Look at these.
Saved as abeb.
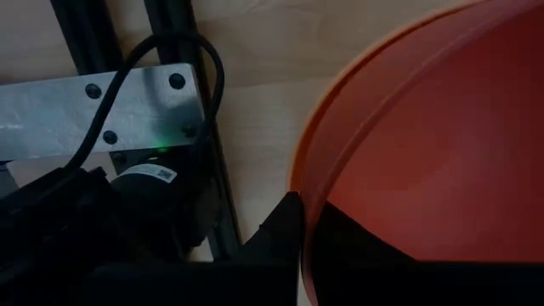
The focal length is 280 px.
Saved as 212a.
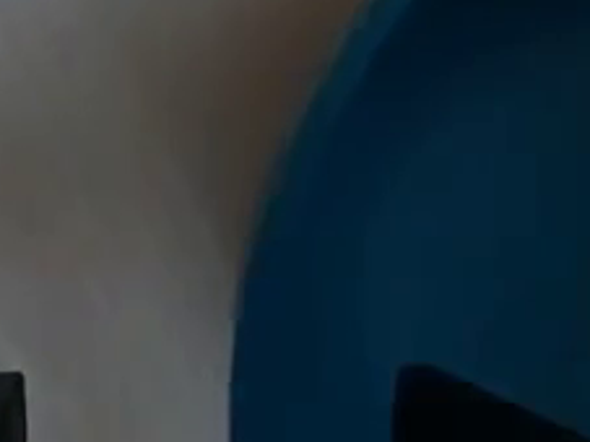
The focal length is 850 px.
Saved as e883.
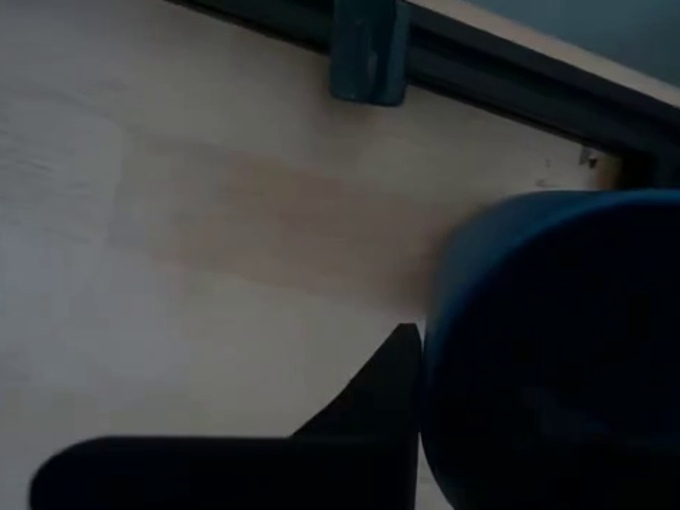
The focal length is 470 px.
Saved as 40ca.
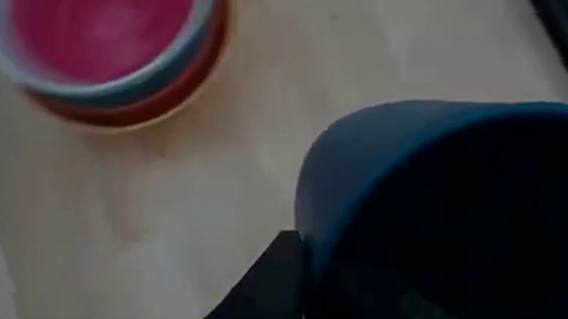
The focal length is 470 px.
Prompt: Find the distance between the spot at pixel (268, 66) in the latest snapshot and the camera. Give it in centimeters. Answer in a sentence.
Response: The spot at pixel (268, 66) in the latest snapshot appears at a camera distance of 39.6 cm.

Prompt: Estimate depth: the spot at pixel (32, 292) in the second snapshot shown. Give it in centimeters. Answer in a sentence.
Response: The spot at pixel (32, 292) in the second snapshot shown appears at a camera distance of 16.0 cm.

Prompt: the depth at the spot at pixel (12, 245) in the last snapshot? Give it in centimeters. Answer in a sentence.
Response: The estimated depth of the spot at pixel (12, 245) in the last snapshot from the camera is 37.2 cm.

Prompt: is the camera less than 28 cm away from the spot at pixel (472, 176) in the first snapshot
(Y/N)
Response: Y.

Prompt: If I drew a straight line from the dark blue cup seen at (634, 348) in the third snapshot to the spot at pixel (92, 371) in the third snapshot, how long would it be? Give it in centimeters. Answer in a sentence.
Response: distance from the dark blue cup seen at (634, 348) in the third snapshot to the spot at pixel (92, 371) in the third snapshot is roughly 20.0 cm

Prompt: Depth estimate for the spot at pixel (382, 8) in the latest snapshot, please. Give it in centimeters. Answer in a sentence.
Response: From where the picture was taken, the spot at pixel (382, 8) in the latest snapshot is about 40.3 cm away.

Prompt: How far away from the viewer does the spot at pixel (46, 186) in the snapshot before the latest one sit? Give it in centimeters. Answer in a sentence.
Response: The camera sees the spot at pixel (46, 186) in the snapshot before the latest one at a depth of 19.3 cm.

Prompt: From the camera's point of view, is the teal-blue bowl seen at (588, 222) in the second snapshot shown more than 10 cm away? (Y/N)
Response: Y.

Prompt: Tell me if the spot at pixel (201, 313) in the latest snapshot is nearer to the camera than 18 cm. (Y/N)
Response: N.

